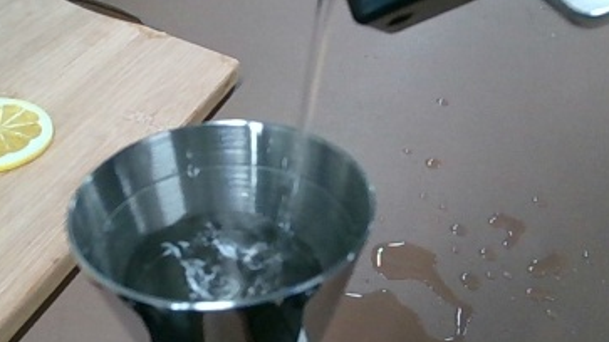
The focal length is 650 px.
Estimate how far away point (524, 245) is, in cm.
39.8
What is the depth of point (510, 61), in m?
0.572
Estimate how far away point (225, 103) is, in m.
0.449
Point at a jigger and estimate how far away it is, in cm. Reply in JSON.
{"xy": [222, 228], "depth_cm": 12.9}
